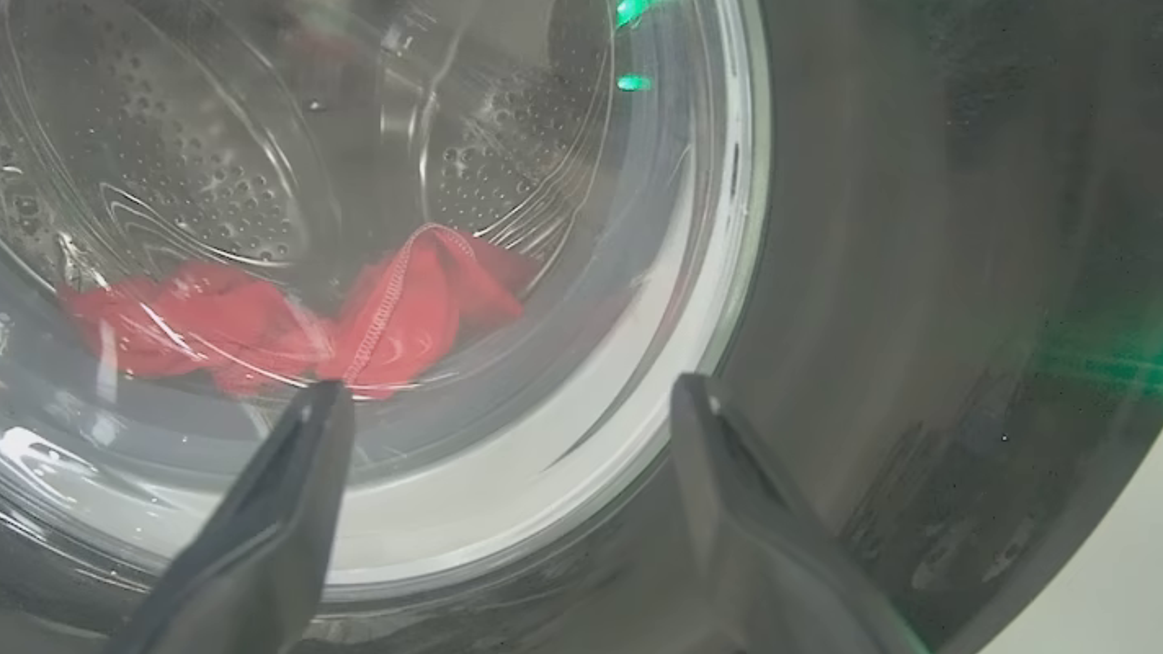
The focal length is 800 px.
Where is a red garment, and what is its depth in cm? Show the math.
Position in the image: (218, 322)
Edges: (110, 357), (515, 294)
Apparent span = sqrt((515 - 110)^2 + (357 - 294)^2) = 410 px
Physical span ≈ 18.9 cm
Depth = focal length * physical span / apparent span = 800 * 18.9 / 410 = 36.9 cm
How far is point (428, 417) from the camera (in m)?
0.358
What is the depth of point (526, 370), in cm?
34.4
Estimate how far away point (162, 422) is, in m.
0.349
